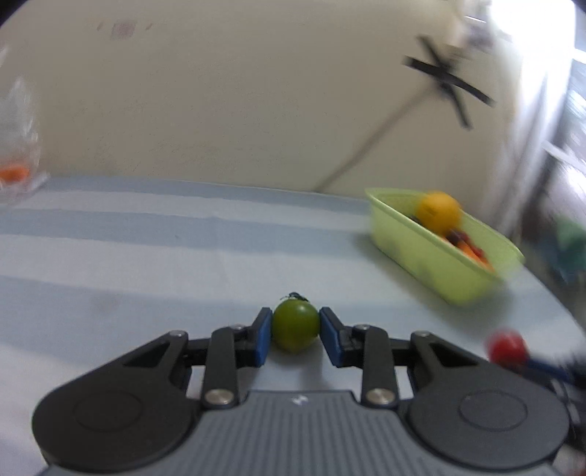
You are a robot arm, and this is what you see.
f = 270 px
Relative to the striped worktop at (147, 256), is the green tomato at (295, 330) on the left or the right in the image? Right
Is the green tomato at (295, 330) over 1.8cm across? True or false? True
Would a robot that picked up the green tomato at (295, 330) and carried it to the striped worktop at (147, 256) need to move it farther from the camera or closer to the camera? Farther
